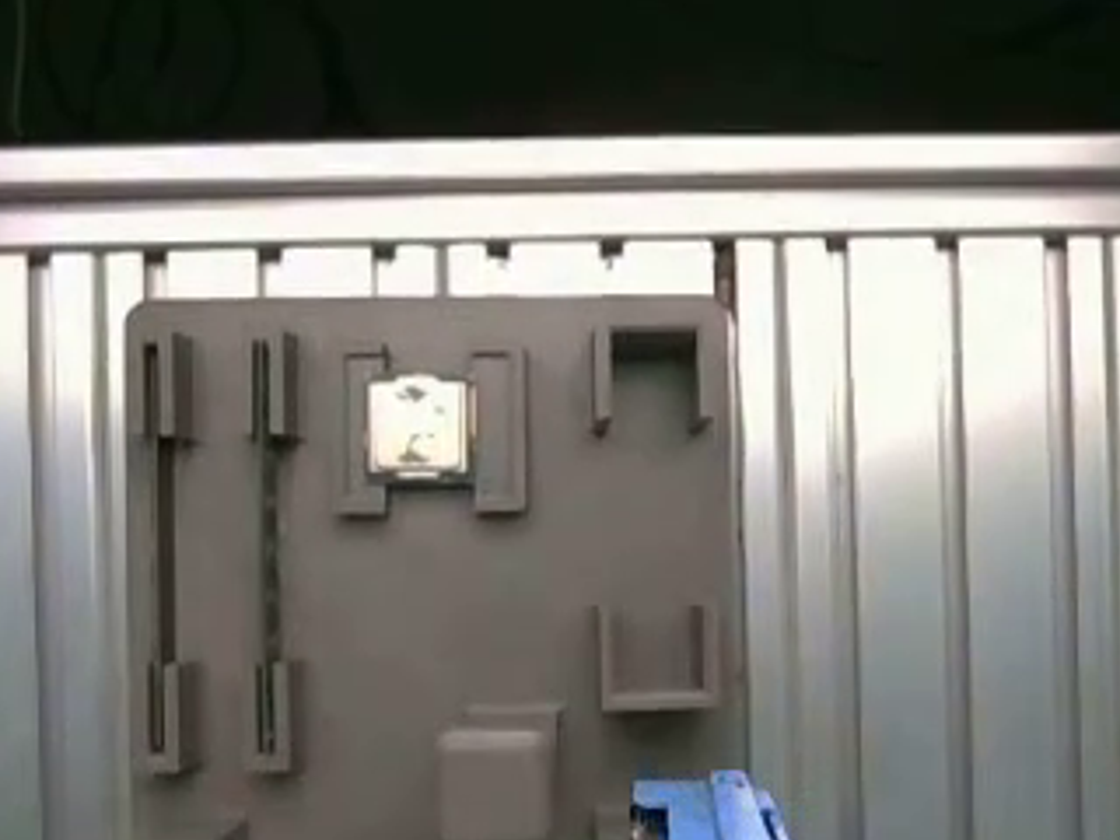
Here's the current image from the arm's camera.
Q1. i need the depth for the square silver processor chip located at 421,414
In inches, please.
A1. It's roughly 18.3 inches from the lens.

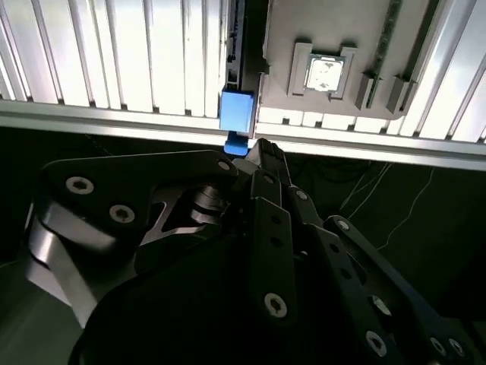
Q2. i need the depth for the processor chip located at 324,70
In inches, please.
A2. It's roughly 12.3 inches from the lens.

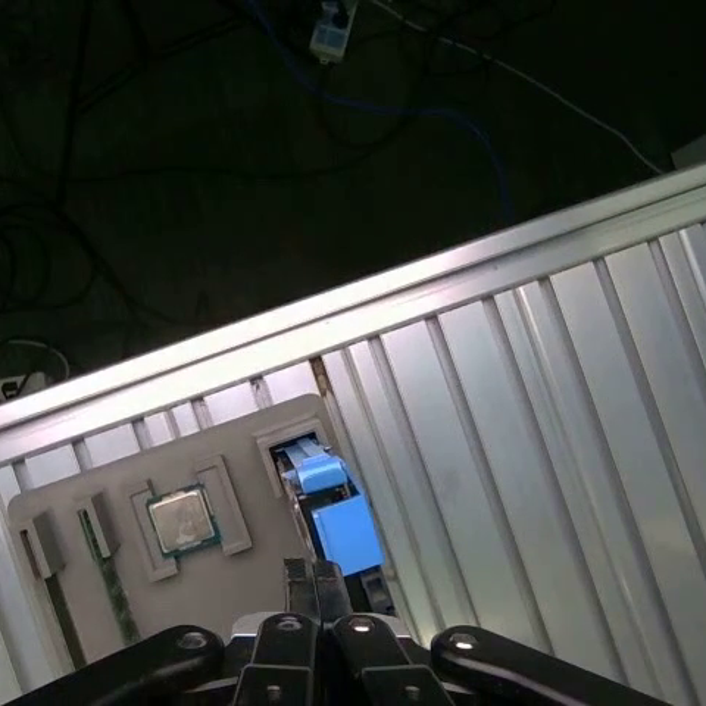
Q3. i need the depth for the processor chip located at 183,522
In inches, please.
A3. It's roughly 13.7 inches from the lens.

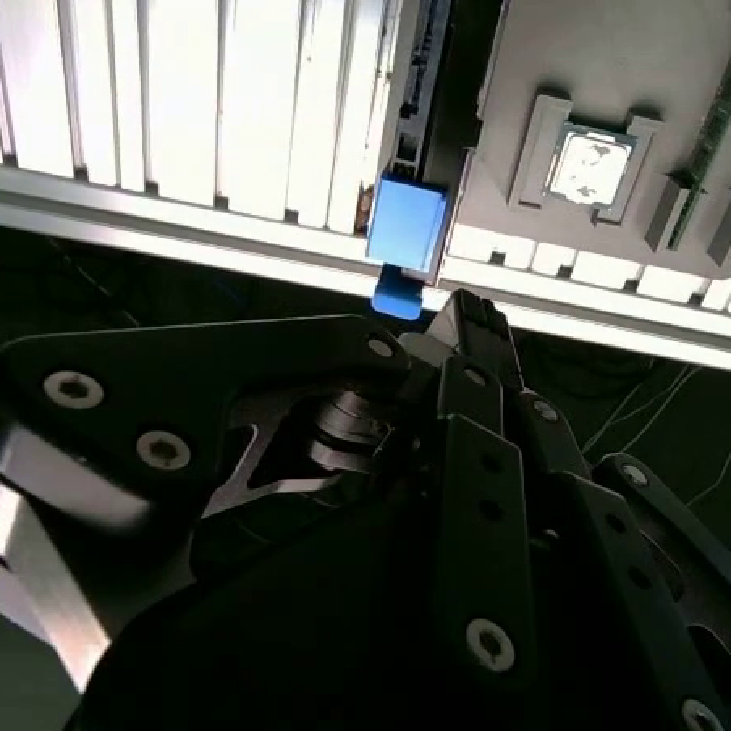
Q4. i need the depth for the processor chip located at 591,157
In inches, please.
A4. It's roughly 12.4 inches from the lens.

